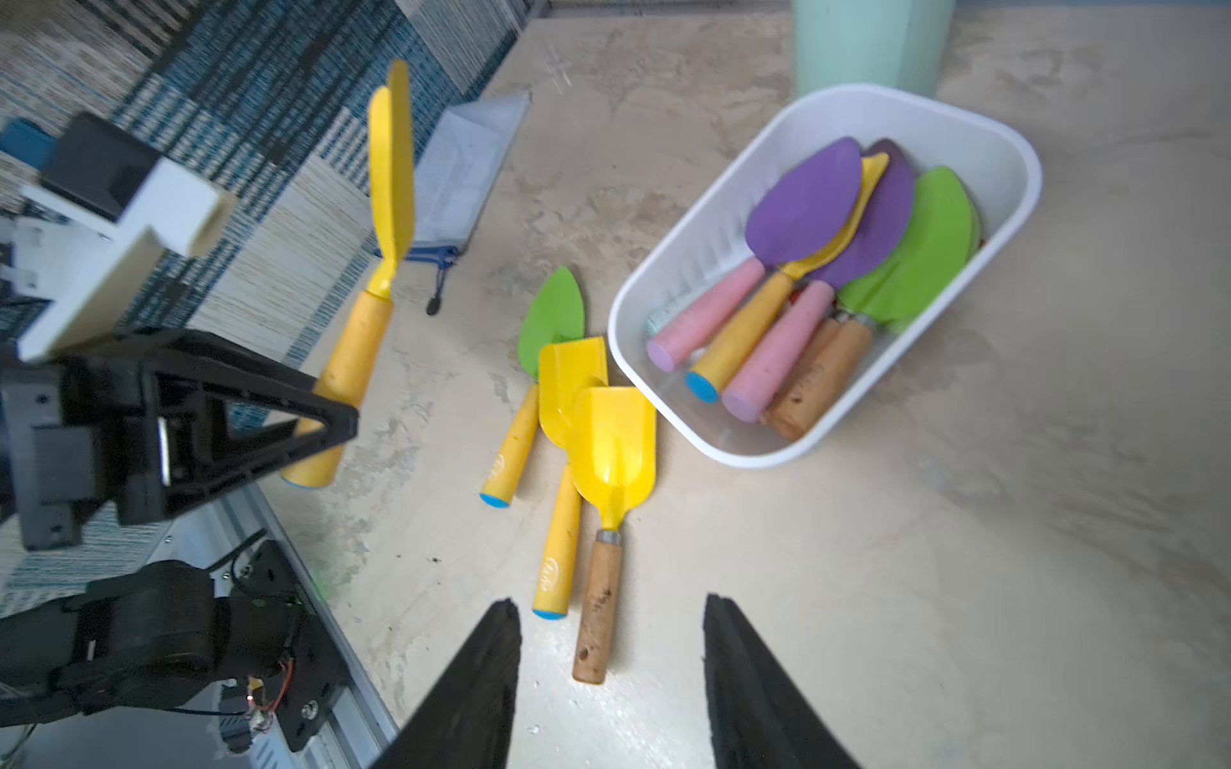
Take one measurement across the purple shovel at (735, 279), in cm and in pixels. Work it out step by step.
True size ≈ 20.5 cm
Edge pixels: (653, 362), (860, 155)
Apparent size = √((860 - 653)² + (362 - 155)²) = 293 px
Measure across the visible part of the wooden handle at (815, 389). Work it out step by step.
True size ≈ 8.4 cm
Edge pixels: (779, 432), (869, 327)
Apparent size = √((869 - 779)² + (432 - 327)²) = 138 px
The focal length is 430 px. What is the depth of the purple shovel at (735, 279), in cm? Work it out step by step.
Distance from the camera = focal length × true size / apparent size = 430 × 20.5 / 293 = 30.1 cm
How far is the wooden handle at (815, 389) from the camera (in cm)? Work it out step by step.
Distance from the camera = focal length × true size / apparent size = 430 × 8.4 / 138 = 26.2 cm
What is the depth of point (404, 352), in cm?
50.4
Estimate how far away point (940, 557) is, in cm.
24.8
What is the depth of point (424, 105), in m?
0.639
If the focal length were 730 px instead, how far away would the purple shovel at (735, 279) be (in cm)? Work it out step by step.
Distance from the camera = focal length × true size / apparent size = 730 × 20.5 / 293 = 51.1 cm
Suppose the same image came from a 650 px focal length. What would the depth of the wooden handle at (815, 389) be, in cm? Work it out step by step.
Distance from the camera = focal length × true size / apparent size = 650 × 8.4 / 138 = 39.6 cm
